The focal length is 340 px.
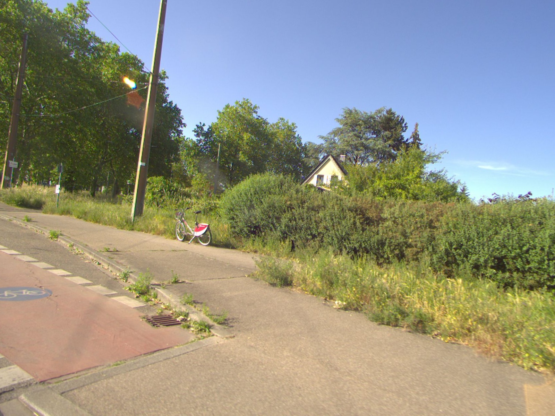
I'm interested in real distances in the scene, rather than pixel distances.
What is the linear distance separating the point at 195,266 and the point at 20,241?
16.6 feet

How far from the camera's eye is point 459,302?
15.2 feet

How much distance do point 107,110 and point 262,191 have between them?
1168 inches

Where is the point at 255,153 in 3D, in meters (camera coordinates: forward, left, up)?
(52.79, 3.35, 8.09)

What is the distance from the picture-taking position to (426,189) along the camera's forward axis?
13091 mm

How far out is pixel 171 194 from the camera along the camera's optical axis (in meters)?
21.2

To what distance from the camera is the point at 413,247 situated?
8.38 meters

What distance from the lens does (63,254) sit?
26.7 ft

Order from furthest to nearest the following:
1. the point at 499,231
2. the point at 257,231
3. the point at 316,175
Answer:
the point at 316,175 → the point at 257,231 → the point at 499,231

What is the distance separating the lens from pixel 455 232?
7.86 m

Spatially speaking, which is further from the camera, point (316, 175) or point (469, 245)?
point (316, 175)

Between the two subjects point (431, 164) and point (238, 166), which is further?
point (238, 166)

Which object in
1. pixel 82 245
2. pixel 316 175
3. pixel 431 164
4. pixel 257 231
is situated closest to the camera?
pixel 82 245

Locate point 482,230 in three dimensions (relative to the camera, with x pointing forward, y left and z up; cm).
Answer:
(750, -460, -48)

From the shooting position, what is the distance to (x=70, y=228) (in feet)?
39.4

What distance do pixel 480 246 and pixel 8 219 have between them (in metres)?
16.2

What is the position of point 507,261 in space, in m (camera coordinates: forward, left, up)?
(7.24, -5.01, -1.12)

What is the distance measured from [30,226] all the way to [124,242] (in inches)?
174

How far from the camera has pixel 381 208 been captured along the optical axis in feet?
32.5

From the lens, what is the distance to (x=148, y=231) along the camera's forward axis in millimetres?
12743

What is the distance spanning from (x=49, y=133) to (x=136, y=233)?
74.1ft

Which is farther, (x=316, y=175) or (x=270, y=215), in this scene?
(x=316, y=175)

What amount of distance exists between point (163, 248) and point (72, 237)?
2750mm
